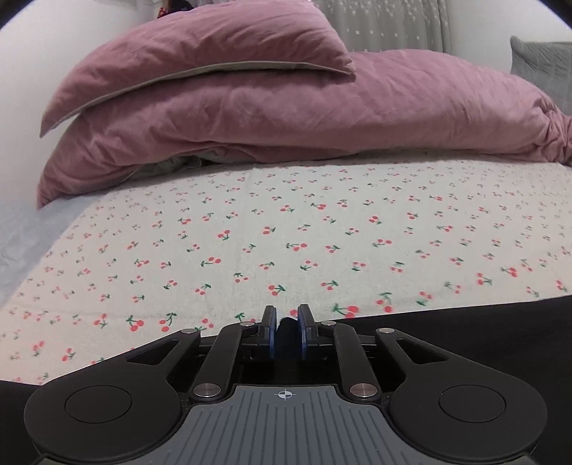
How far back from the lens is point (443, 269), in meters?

0.196m.

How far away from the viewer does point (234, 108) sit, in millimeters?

386mm.

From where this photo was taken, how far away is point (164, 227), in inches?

11.5in.

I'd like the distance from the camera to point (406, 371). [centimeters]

6.6cm.

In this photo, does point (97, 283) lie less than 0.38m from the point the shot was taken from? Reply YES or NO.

YES.

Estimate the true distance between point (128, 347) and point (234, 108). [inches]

14.8in.

